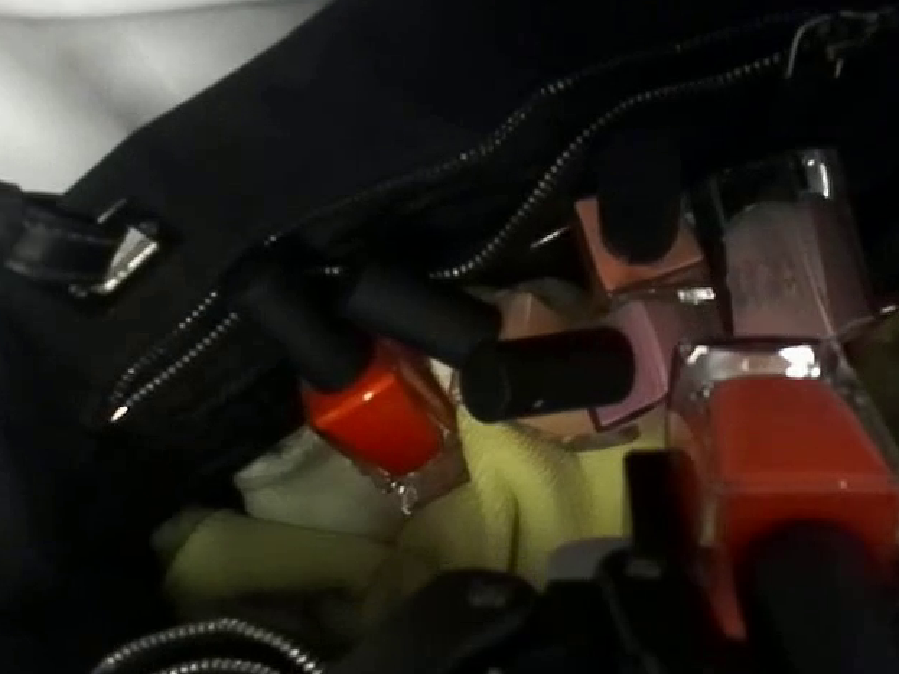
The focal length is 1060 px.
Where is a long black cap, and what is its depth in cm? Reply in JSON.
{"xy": [407, 308], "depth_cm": 23.1}
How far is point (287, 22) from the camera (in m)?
0.255
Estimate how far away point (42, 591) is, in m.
0.226
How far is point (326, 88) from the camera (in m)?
0.206
